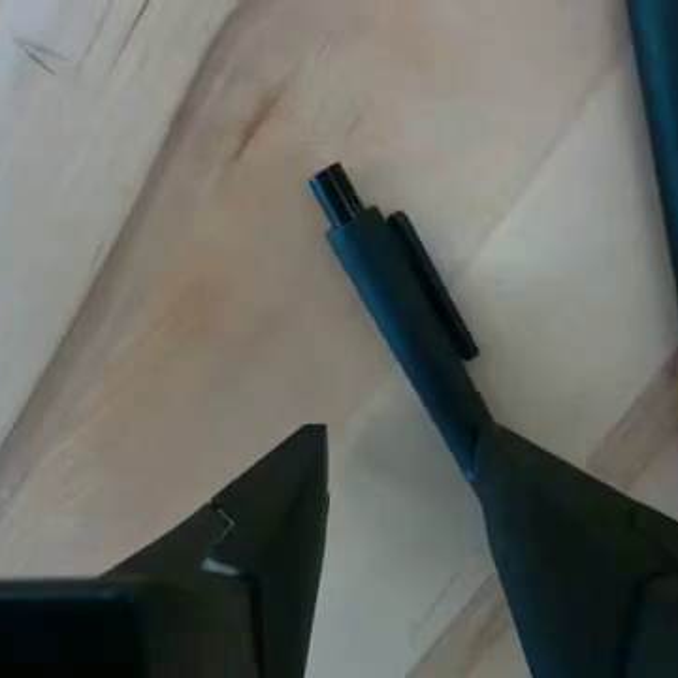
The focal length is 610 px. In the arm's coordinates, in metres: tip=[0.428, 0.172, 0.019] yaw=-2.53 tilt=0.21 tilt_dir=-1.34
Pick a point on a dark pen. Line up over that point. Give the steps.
Dark pen: at (398, 309)
Spot straight below the gripper: (397, 435)
Offset right in the image: about -0.002 m
Offset up in the image: about 0.026 m
Image right, in the arm's axes = (cos(yaw), sin(yaw)) = (cos(-2.53), sin(-2.53)) = (-0.819, -0.574)
Image up, in the arm's axes = (-sin(yaw), cos(yaw)) = (0.574, -0.819)
Move = offset right * image right + offset up * image up = -0.002 * (-0.819, -0.574) + 0.026 * (0.574, -0.819) = (0.017, -0.020) m
New position = tip + move = (0.428, 0.172) + (0.017, -0.020) = (0.445, 0.152) m
Distance to move = sqrt(0.017^2 + (-0.020)^2) = 0.026 m
Already lined up (within 0.02 m)? 0.026 >= 0.02, so no
